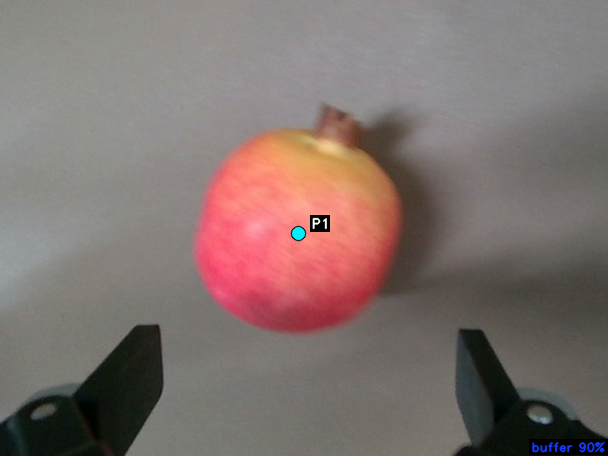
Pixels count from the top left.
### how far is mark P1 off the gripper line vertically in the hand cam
up: 3.3 centimetres

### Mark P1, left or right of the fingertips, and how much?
left: 0.5 centimetres

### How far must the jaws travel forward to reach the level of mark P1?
1.1 centimetres

